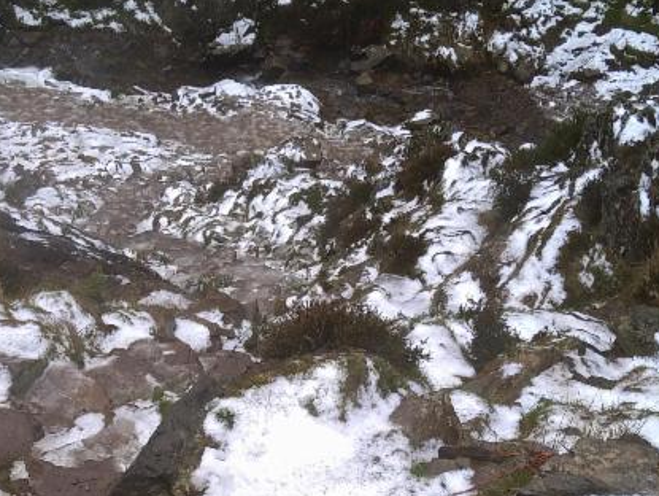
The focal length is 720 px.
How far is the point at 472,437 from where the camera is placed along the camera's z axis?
4567 millimetres

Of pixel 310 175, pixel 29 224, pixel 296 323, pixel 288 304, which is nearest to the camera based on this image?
pixel 296 323

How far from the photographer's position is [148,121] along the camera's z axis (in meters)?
13.7

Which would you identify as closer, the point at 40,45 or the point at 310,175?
the point at 310,175

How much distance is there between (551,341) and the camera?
18.6ft

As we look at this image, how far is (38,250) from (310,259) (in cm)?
329

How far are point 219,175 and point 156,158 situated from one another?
57.8 inches

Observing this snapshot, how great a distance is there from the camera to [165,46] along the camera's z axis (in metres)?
15.2

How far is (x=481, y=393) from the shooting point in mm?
5079

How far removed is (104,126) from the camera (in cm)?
1333

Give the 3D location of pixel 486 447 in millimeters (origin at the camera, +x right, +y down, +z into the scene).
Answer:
(910, 1188, 4339)

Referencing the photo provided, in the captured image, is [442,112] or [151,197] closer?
[151,197]

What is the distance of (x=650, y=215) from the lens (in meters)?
6.65

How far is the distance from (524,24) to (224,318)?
9.35 meters

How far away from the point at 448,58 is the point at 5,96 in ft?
27.7

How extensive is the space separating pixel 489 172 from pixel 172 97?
7649 millimetres

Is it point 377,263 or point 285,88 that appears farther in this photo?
point 285,88

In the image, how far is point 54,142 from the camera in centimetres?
1243

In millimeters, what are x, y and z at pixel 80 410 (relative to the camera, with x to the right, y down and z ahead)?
(-1928, 1253, 5263)

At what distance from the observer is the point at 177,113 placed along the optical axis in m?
14.0

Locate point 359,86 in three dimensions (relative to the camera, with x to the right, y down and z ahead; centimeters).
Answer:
(49, -302, 1437)

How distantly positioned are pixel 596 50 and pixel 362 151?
425 cm

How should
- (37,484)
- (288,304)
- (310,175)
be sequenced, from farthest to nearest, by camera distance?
(310,175), (288,304), (37,484)
